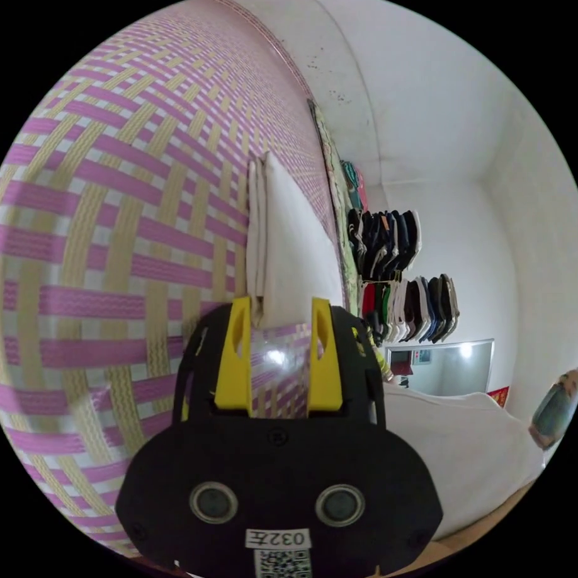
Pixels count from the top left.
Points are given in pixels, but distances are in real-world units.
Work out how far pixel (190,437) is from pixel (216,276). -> 12.1cm
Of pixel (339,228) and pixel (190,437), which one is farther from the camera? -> pixel (339,228)
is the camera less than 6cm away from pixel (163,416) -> nope
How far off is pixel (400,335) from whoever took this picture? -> 78.1cm
